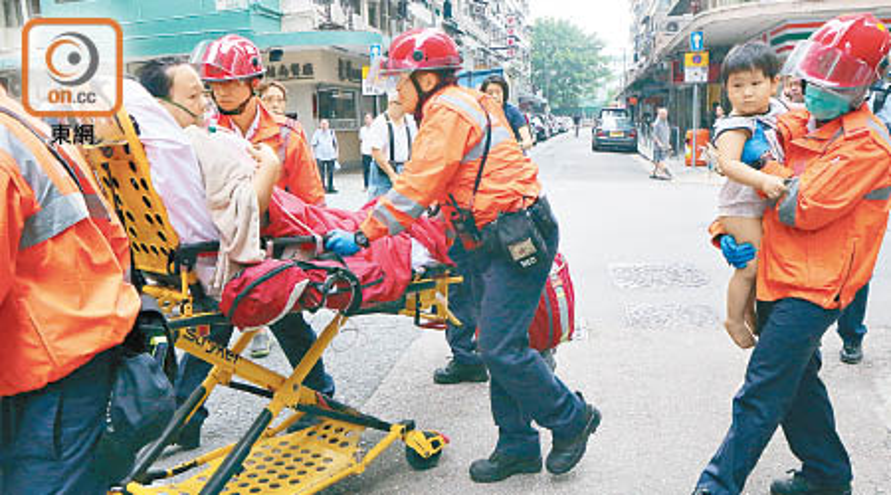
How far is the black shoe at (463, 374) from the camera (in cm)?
487.9
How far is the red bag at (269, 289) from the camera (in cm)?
286.1
